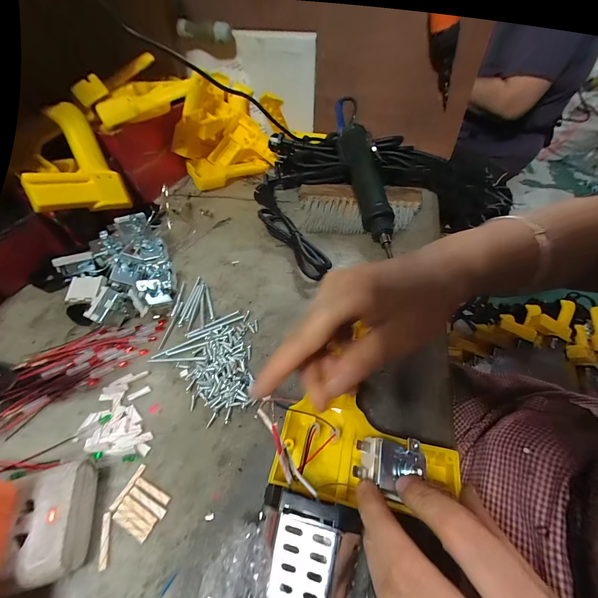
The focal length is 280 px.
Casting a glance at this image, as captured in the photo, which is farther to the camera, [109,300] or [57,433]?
[109,300]

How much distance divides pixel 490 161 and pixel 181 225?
1101 millimetres

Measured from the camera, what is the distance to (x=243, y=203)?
0.490 metres

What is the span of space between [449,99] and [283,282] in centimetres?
49.4

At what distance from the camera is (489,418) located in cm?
33.0

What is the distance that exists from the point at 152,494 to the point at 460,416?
0.337 meters

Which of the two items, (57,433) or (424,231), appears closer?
(57,433)

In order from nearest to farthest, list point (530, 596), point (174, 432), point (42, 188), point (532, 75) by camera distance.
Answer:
1. point (530, 596)
2. point (174, 432)
3. point (42, 188)
4. point (532, 75)

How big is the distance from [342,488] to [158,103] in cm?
55.9

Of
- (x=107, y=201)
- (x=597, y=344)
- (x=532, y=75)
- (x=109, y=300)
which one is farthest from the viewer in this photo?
(x=597, y=344)

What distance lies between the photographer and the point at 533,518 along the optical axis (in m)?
0.228

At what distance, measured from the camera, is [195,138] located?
0.521m

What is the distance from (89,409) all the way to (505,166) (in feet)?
4.471

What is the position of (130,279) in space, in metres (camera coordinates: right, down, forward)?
(-0.195, -0.022, 0.319)

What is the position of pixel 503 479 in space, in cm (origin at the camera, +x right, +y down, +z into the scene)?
(19.3, 17.0, 26.1)

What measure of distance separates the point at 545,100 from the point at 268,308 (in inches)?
44.72

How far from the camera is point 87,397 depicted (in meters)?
0.255

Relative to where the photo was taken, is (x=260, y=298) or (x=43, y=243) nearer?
(x=260, y=298)

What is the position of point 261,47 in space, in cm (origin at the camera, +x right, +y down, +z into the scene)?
(-6.7, -45.3, 49.7)

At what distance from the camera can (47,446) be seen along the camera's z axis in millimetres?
229

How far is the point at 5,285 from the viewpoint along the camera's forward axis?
347mm

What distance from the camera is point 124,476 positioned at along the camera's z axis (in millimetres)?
212

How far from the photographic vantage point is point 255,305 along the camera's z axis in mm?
323
